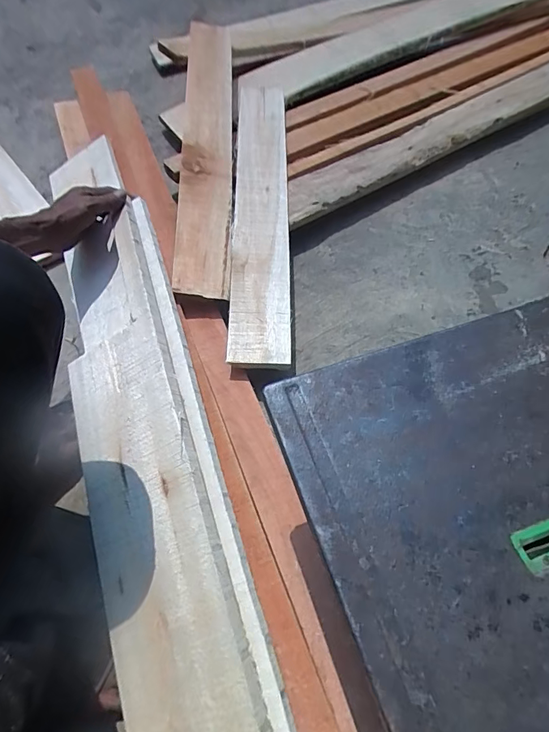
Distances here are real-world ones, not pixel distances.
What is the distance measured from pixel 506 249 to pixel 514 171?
0.230 meters

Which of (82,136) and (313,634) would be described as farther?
(82,136)

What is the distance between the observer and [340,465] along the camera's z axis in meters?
0.390

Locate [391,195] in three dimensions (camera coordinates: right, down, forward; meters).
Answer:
(0.236, -0.344, 0.859)

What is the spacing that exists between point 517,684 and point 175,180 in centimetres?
87.3

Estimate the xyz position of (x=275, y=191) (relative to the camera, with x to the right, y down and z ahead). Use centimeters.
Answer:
(0.2, -32.2, 78.7)

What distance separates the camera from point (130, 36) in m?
1.139

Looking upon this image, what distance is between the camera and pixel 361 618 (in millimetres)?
330

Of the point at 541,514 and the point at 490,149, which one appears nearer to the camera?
the point at 541,514

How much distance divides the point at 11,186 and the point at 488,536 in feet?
4.499

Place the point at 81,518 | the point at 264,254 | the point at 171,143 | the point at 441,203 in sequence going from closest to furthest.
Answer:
1. the point at 81,518
2. the point at 264,254
3. the point at 441,203
4. the point at 171,143

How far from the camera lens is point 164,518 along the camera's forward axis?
0.457 meters

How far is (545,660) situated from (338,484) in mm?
194

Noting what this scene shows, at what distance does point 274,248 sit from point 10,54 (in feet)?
3.318

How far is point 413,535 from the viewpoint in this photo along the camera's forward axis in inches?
14.16

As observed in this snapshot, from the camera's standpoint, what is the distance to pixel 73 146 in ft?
3.036

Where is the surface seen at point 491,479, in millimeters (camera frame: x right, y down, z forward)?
(194, 102, 381)

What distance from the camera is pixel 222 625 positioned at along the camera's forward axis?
40.6 cm

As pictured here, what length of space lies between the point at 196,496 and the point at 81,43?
134.7 cm

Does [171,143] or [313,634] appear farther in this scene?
[171,143]

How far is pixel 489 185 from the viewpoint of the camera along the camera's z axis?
0.892m

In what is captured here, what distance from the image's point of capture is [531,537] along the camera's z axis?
358 mm

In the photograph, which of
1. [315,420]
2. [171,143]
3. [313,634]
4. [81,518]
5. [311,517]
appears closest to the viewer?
[311,517]
